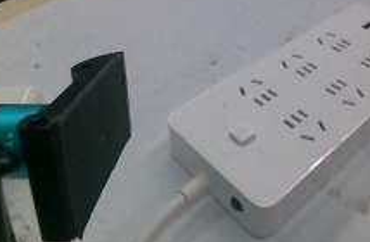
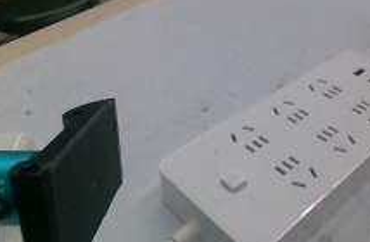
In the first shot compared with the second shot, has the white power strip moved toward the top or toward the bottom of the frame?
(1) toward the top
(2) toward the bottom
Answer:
1
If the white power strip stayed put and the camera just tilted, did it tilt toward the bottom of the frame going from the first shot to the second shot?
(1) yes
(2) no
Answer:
2
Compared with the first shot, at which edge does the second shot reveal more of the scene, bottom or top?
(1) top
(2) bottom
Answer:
1
